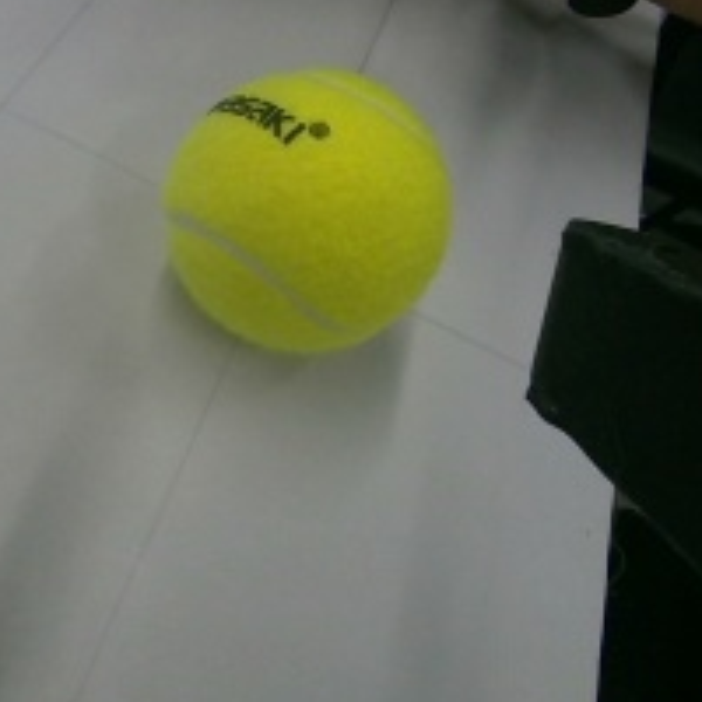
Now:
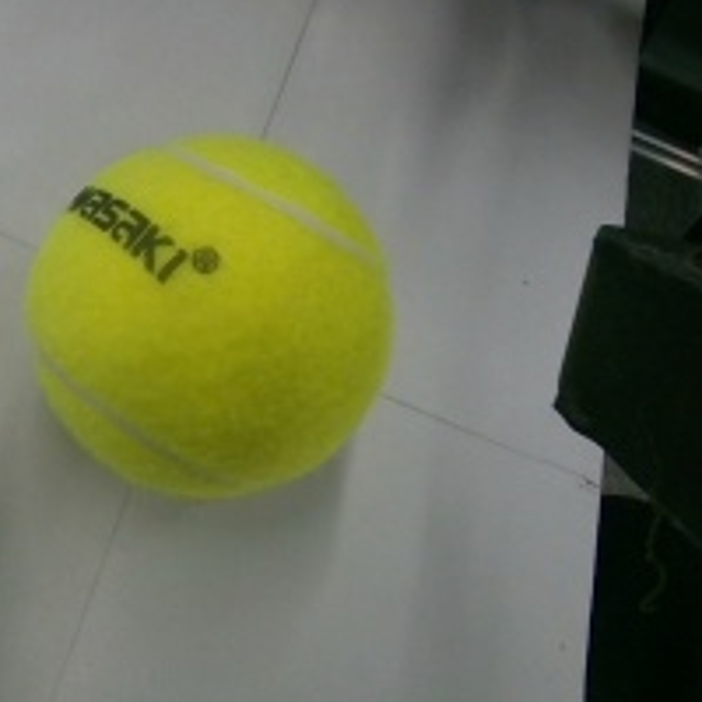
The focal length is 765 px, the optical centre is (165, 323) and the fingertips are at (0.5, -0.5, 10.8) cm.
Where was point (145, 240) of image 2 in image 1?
[274, 118]
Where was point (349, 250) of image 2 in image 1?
[421, 140]
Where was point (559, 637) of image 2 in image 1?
[586, 523]
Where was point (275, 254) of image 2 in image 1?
[369, 131]
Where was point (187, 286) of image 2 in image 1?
[305, 145]
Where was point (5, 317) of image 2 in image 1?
[131, 228]
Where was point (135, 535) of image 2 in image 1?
[233, 393]
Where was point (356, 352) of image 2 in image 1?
[426, 213]
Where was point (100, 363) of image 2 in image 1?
[234, 206]
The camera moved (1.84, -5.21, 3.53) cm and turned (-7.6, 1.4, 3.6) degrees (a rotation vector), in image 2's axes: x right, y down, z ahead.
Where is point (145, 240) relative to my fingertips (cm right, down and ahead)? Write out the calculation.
Match in image 1: (274, 118)
Lens distortion: small
Corrected for the turn = (274, 118) rotated by (7.6, -1.4, -3.6) degrees = (243, -1)
Parallax in y = -1 − 240 = -241 px
Pixels from centre = -1 − 323 = -324 px
Depth = (focal length × move down − pixels from centre × move ahead) / parallax = (765 × (-5.21) − (-324) × 3.53) / (-241) = (-3985.65 − (-1143.72)) / (-241) = -2841.93 / (-241) = 11.8 cm
Right of the camera = (x − centre x) × depth / focal length = (145 − 165) × 11.8 / 765 = -0.3 cm
Down from the camera = (y − centre y) × depth / focal length = (240 − 323) × 11.8 / 765 = -1.3 cm
Offset = (right, down, depth) − fingertips = (-0.3, -1.3, 11.8) − (0.5, -0.5, 10.8) = (-0.8, -0.8, 1.0) cm
If I closed now, would that point be between the fingertips? maybe
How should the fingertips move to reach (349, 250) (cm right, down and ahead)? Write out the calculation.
Match in image 1: (421, 140)
Lens distortion: small
Corrected for the turn = (421, 140) rotated by (7.6, -1.4, -3.6) degrees = (395, 14)
Parallax in y = 14 − 250 = -236 px
Pixels from centre = 14 − 323 = -309 px
Depth = (focal length × move down − pixels from centre × move ahead) / parallax = (765 × (-5.21) − (-309) × 3.53) / (-236) = (-3985.65 − (-1090.77)) / (-236) = -2894.88 / (-236) = 12.3 cm
Right of the camera = (x − centre x) × depth / focal length = (349 − 165) × 12.3 / 765 = 3.0 cm
Down from the camera = (y − centre y) × depth / focal length = (250 − 323) × 12.3 / 765 = -1.2 cm
Offset = (right, down, depth) − fingertips = (3.0, -1.2, 12.3) − (0.5, -0.5, 10.8) = (2.5, -0.7, 1.5) cm
If I closed now, would that point be between the fingertips? no
